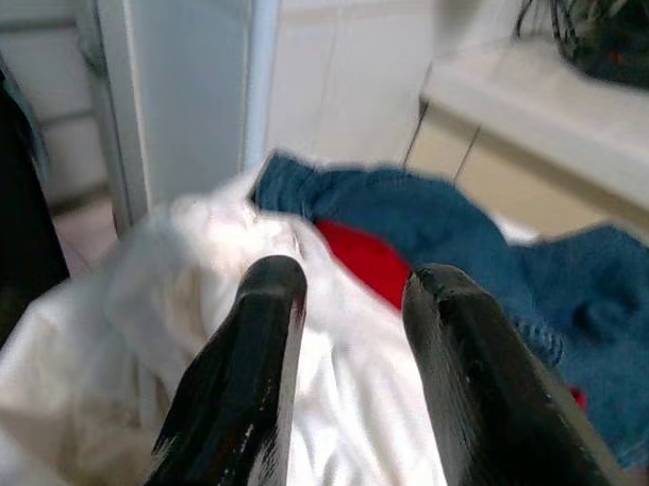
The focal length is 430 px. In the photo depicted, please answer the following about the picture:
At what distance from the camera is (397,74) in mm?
382

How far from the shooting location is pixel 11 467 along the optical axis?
5.81 inches

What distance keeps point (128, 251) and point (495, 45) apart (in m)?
0.478

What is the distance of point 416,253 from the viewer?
298mm

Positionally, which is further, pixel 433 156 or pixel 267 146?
pixel 433 156

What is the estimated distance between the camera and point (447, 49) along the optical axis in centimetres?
43.1

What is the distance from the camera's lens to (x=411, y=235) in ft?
0.993

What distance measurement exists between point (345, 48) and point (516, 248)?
0.639 feet

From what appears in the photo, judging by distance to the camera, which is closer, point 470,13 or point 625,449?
point 625,449

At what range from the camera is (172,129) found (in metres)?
0.344

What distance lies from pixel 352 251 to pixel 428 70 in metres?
0.247

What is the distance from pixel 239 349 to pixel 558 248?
31.0 cm

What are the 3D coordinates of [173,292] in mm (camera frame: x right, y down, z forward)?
(-72, 24, 204)

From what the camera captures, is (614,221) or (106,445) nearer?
(106,445)

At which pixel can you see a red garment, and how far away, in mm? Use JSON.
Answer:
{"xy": [364, 257], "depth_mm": 275}

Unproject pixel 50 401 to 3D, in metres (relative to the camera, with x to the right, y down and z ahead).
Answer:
(-0.111, 0.064, 0.173)

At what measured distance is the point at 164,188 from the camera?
40.1 centimetres

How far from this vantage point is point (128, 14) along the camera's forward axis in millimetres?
306
